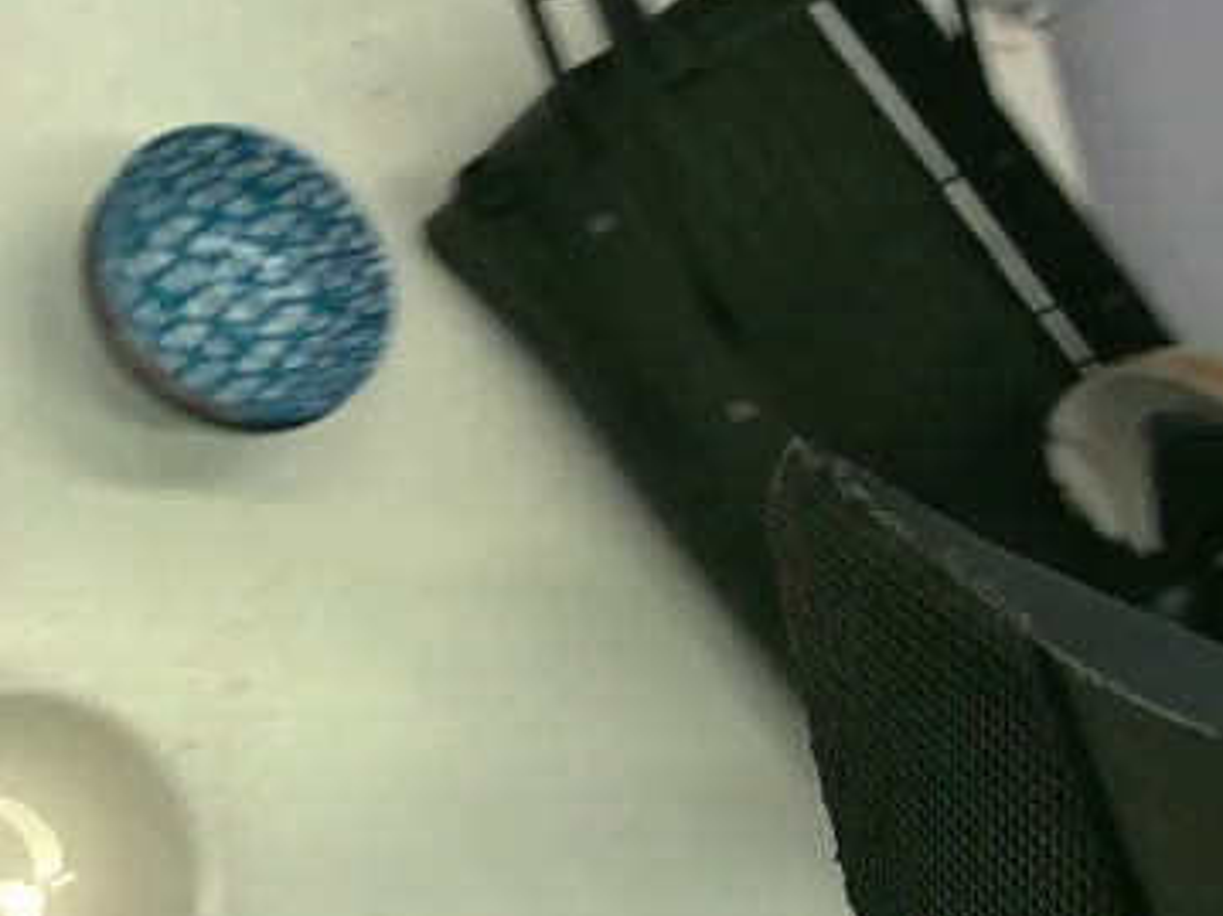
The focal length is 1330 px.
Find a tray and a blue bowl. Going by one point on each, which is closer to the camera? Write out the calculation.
Tray: at (815, 280), depth: about 68.1 cm
Blue bowl: at (240, 270), depth: about 53.1 cm
Comparison: 53.1 < 68.1
Closer to the camera: blue bowl
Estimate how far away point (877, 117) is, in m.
0.75
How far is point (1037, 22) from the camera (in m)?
0.98
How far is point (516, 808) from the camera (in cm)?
53.0
